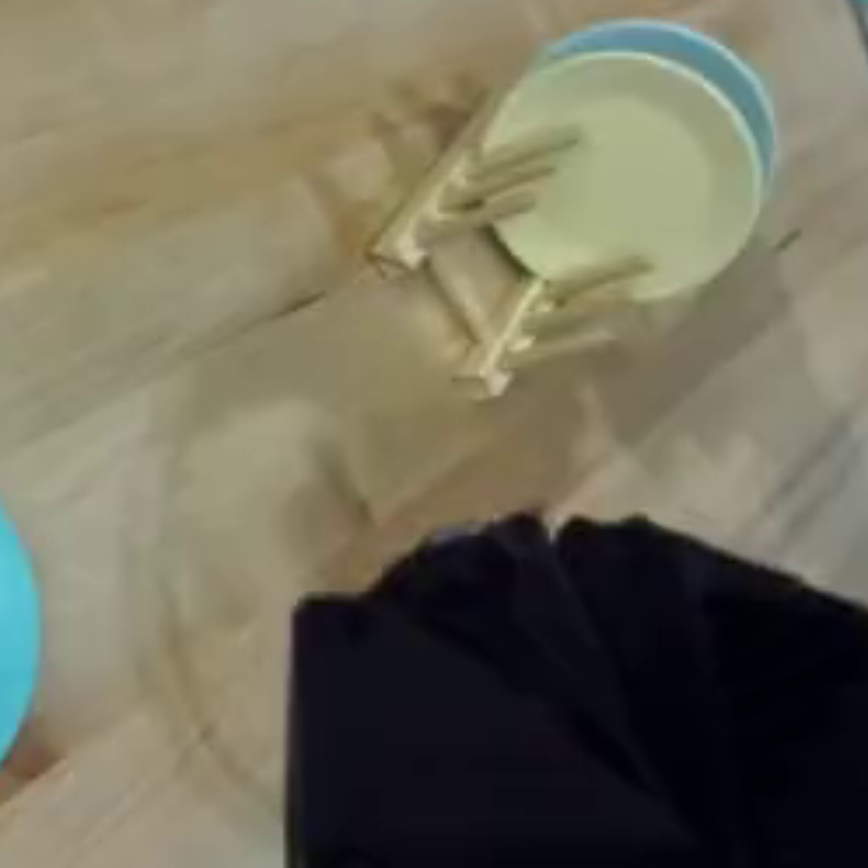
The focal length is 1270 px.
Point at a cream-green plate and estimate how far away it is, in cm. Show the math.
Pixel: (656, 194)
Edges: (601, 268), (649, 57)
Size in pixels = sqrt((649 - 601)**2 + (268 - 57)**2) = 216 px
Physical size ~ 9.3 cm
Depth = focal length * physical size / size in pixels = 1270 * 9.3 / 216 = 54.7 cm
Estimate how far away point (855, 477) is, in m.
0.77
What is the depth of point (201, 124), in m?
0.48
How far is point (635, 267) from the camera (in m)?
0.54
